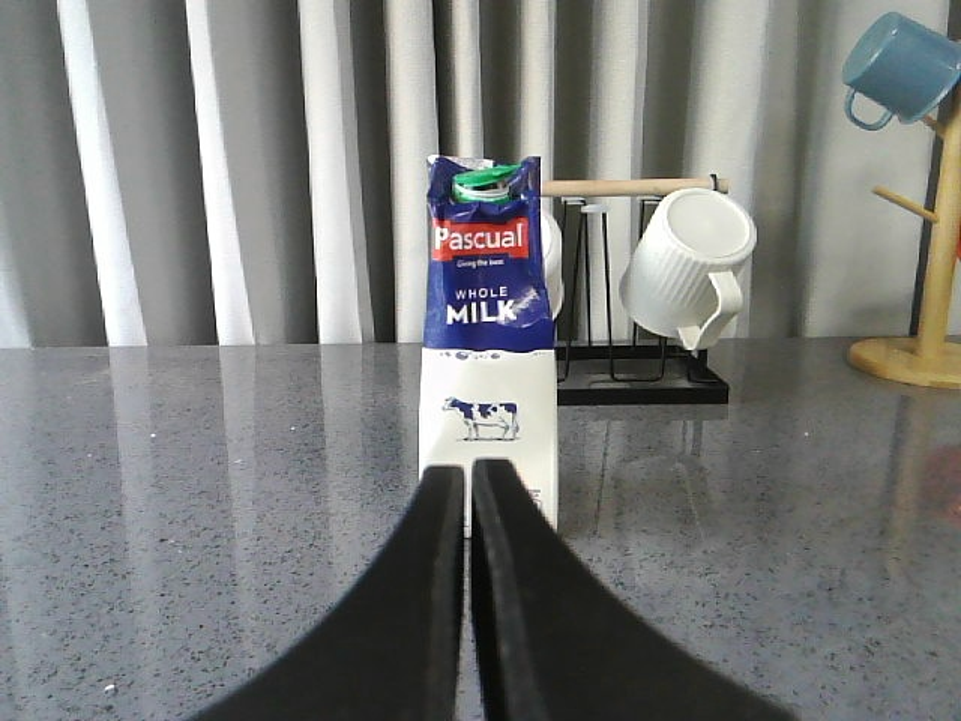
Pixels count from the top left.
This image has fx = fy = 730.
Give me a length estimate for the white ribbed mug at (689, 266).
The estimate for the length of the white ribbed mug at (689, 266) is 11.8 centimetres.
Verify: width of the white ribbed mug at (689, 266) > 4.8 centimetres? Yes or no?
Yes
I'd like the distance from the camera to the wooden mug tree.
The camera's distance to the wooden mug tree comes out to 66.0 centimetres.
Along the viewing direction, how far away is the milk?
The camera's distance to the milk comes out to 36.0 centimetres.
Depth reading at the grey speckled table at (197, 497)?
The grey speckled table has a depth from the camera of 45.3 centimetres.
